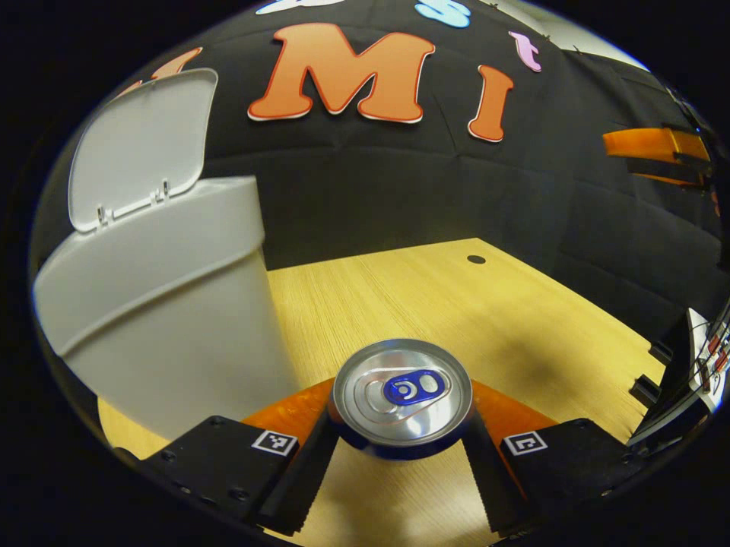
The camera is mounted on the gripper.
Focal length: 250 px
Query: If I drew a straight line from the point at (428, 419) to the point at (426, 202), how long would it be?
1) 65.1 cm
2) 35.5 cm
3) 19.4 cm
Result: 1) 65.1 cm
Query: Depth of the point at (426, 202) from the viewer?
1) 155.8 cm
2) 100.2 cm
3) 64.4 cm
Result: 3) 64.4 cm
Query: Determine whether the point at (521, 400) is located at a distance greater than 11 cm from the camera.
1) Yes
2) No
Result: 1) Yes
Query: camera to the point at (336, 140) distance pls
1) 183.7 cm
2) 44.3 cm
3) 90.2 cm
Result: 2) 44.3 cm
